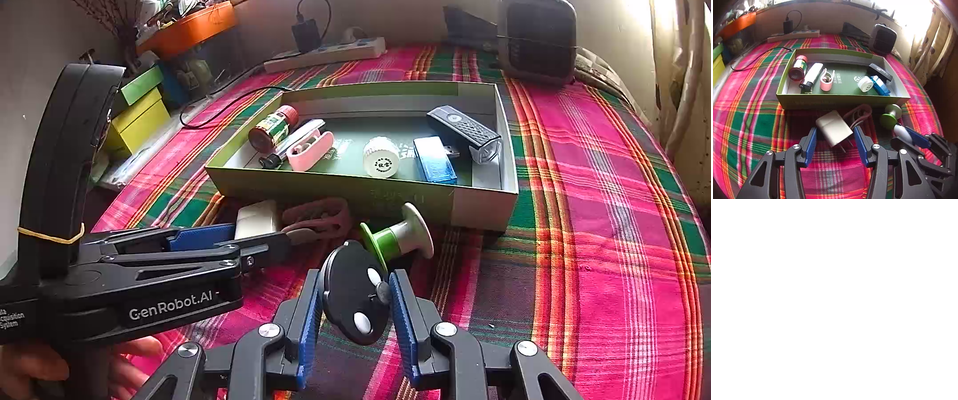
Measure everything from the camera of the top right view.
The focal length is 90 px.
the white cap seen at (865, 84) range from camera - 16 centimeters
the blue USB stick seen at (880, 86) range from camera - 18 centimeters
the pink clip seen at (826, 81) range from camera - 17 centimeters
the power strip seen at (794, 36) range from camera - 31 centimeters
